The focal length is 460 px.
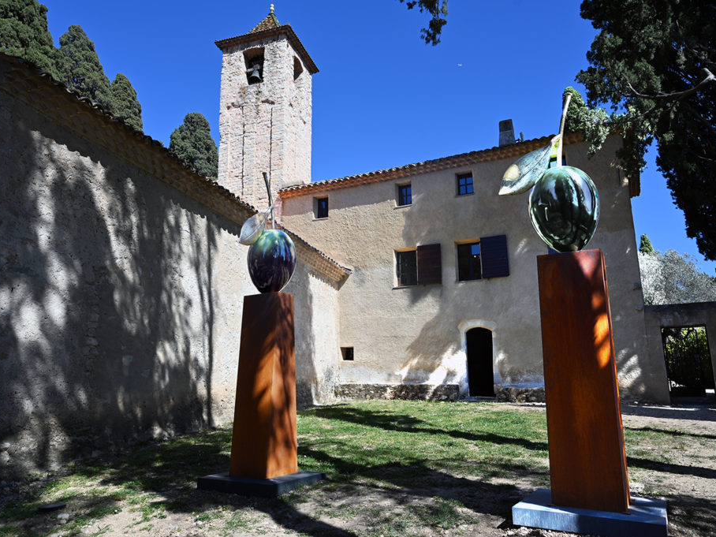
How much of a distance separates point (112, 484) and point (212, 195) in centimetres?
578

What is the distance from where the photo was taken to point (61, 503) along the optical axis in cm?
407

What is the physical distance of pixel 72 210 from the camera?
19.6ft

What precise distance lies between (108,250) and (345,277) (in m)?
10.0

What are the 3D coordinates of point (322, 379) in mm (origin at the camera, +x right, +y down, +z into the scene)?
(-1114, 3424, 14266)

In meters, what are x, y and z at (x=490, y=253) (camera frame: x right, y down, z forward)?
(4.03, -0.46, 14.34)

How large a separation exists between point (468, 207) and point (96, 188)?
11.2 meters

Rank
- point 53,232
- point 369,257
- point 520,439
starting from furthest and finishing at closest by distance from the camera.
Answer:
point 369,257 → point 520,439 → point 53,232

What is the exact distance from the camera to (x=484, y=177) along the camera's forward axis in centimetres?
1495

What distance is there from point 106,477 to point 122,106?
2388 centimetres

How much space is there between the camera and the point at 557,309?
11.9 ft

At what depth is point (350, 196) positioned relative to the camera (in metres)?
16.6

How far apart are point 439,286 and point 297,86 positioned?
11.5m

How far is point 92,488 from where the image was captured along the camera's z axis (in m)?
4.57

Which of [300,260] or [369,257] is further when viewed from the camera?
[369,257]

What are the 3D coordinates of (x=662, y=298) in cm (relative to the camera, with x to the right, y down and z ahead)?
(1706, 168, 2665)

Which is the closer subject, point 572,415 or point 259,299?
point 572,415

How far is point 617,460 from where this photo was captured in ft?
10.8

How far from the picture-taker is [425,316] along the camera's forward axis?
14.9 meters

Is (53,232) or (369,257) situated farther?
(369,257)

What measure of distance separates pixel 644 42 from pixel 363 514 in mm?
9545

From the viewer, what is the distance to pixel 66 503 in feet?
13.5

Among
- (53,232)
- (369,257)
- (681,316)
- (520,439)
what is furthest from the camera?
(369,257)
